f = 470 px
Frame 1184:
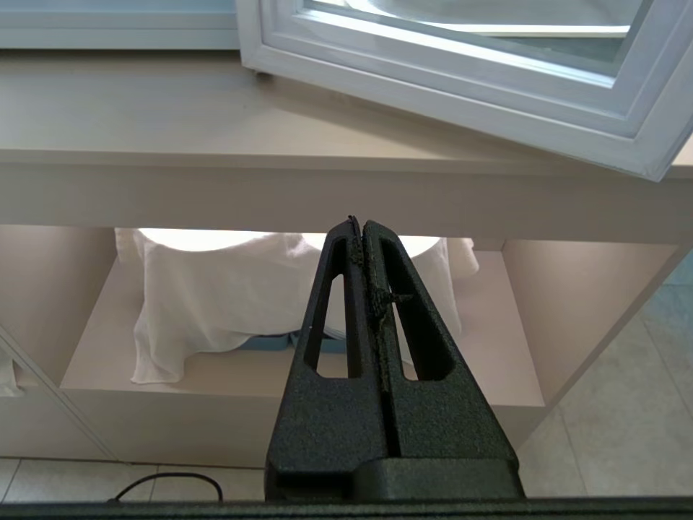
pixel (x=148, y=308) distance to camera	73 centimeters.
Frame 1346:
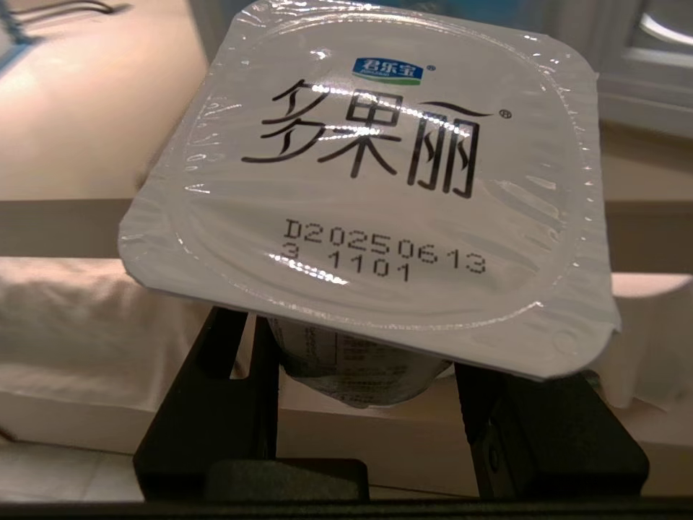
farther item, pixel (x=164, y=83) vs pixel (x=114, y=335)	Pixel (x=114, y=335).
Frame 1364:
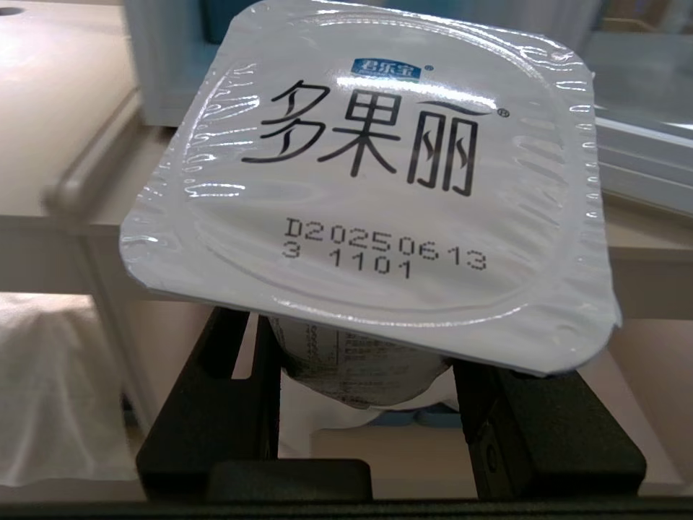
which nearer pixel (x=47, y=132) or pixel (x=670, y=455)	Pixel (x=47, y=132).
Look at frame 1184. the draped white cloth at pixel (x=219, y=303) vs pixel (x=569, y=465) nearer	The draped white cloth at pixel (x=219, y=303).
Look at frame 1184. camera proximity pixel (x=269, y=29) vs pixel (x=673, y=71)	Pixel (x=673, y=71).
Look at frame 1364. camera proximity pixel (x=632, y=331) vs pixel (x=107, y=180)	Pixel (x=107, y=180).
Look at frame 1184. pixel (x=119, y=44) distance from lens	48 centimeters.
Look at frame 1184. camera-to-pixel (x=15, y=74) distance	47 centimeters.
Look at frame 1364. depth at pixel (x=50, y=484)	71 centimeters.
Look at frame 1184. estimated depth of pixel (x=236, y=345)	79 centimeters.
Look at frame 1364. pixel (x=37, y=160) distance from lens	44 centimeters.
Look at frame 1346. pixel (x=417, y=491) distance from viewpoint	104 centimeters.
